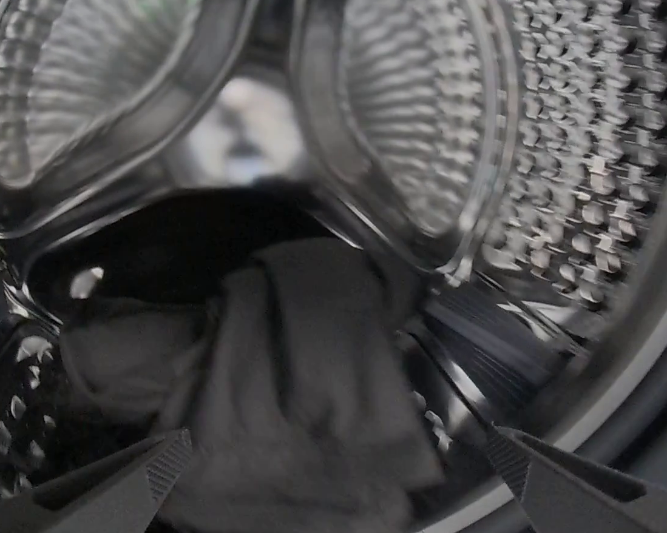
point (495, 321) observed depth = 24.5 cm
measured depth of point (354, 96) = 21.6 cm
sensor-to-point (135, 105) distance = 17.0 cm
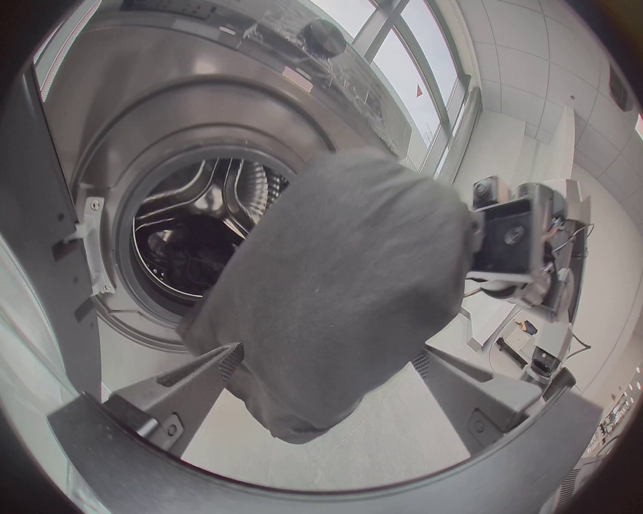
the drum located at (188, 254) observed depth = 35.0 cm
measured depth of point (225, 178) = 39.6 cm
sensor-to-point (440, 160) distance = 166.2 cm
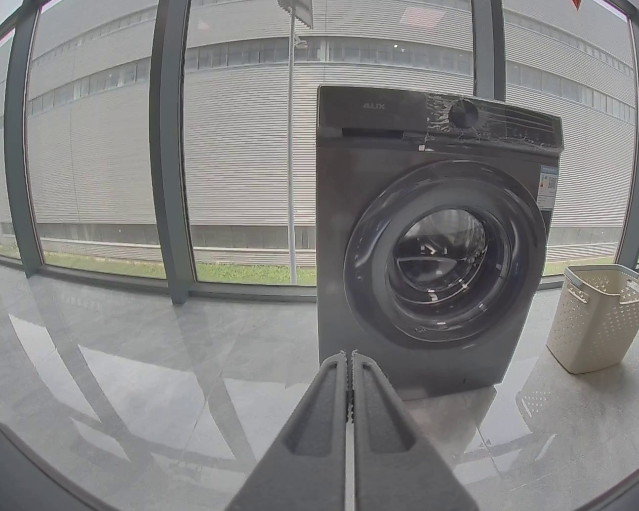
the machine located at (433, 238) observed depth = 58.5 cm
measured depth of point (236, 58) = 93.3 cm
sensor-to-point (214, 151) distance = 110.0 cm
